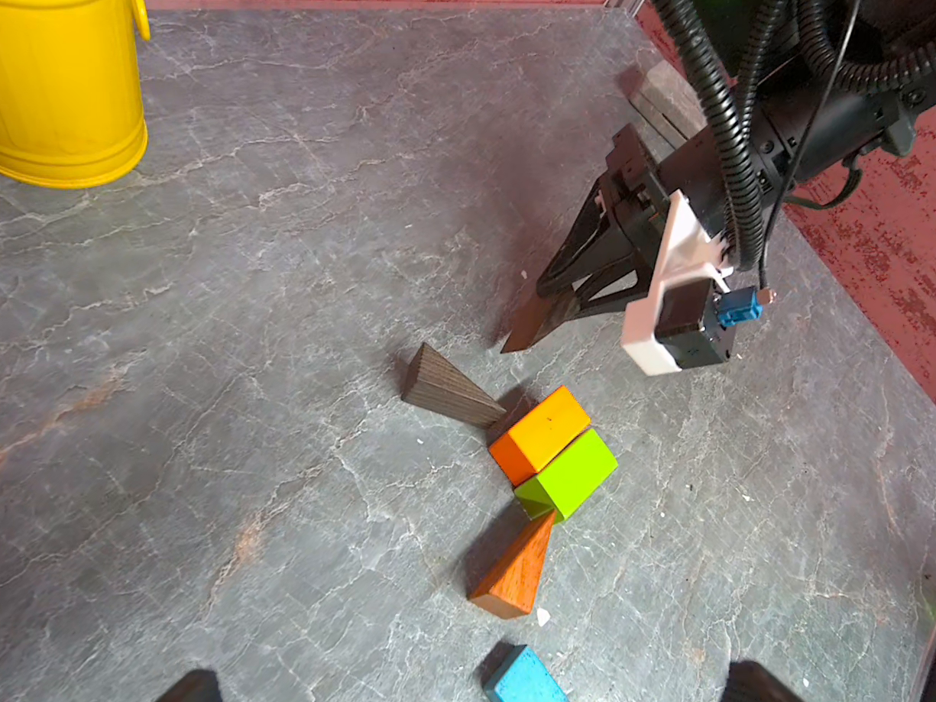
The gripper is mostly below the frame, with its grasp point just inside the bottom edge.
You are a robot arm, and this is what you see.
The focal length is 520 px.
**What's the hand-relative offset to the bucket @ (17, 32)? Use a full sentence.**
Along the gripper's own axes, the bucket is offset from the fingertips by 19.5 cm left, 12.0 cm up and 20.1 cm forward.

**The green block @ (583, 465) is how far from the camera? Use a full sentence.**
The camera is separated from the green block @ (583, 465) by 32.4 cm.

**how far is the orange block @ (558, 420) away from the gripper tips
Use a full sentence.**
The gap from the gripper tips to the orange block @ (558, 420) is around 24.4 cm.

**The green block @ (583, 465), left of the hand or right of it? Use a full sentence.**
To bring the tool in line with the green block @ (583, 465), nudge it right.

